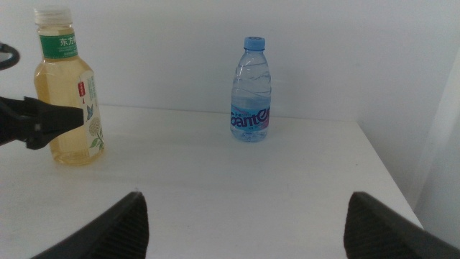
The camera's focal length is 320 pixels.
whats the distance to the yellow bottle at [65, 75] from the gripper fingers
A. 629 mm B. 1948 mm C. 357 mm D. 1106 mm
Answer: C
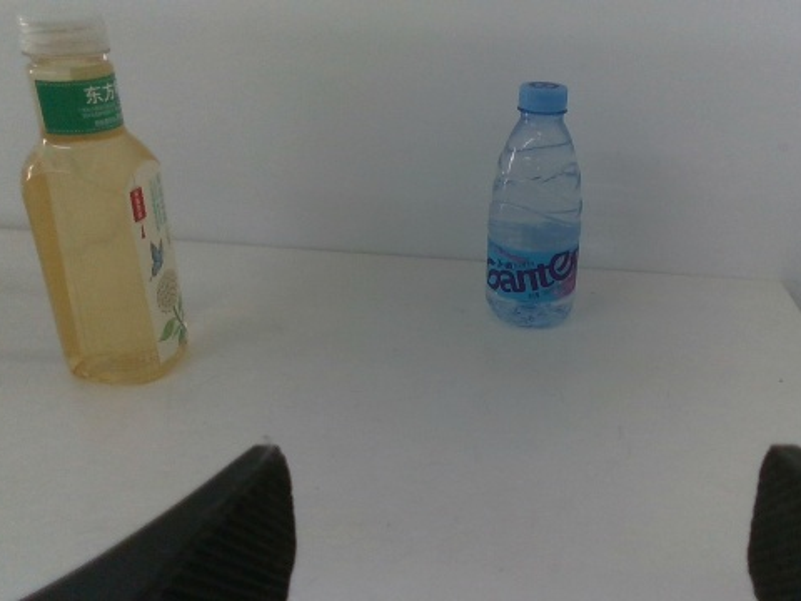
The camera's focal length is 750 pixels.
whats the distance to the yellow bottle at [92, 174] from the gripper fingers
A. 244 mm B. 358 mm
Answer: B
